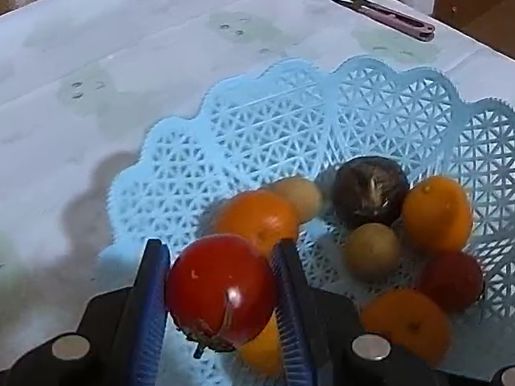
To get the blue basket at column 298, row 117 over to the red fruit at column 218, row 294, would it have to go right or left in the image?
left
To get the small yellow fruit at column 370, row 251 over to the red fruit at column 218, row 294, would it have to go right or left in the image?
left
If the red fruit at column 218, row 294 is the reference, is the blue basket at column 298, row 117 closer to the camera or farther away?
farther
To get to the blue basket at column 298, row 117, does the small yellow fruit at column 370, row 251 need to travel up or down in the frame?
up
Quick check: is the red fruit at column 218, row 294 less than 0.56 inches wide?
nope
In terms of distance from the camera, is the small yellow fruit at column 370, row 251 closer or farther than the red fruit at column 218, row 294?
farther
What vertical direction in the picture is the blue basket at column 298, row 117 from the red fruit at column 218, row 294, up or down?
up
